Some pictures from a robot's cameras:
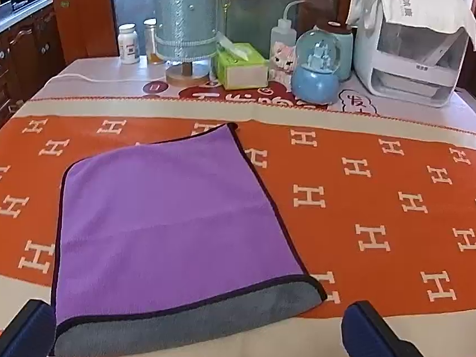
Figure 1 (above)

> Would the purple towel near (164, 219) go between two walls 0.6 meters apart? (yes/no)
Yes.
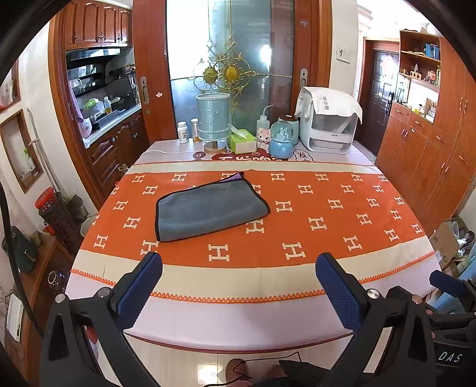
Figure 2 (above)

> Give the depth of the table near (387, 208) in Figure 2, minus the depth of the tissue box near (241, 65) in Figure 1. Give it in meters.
-0.175
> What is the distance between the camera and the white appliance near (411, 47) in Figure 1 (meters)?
0.594
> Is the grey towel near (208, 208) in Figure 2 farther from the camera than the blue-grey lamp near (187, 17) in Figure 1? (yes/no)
No.
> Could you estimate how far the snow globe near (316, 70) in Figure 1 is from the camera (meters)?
0.617
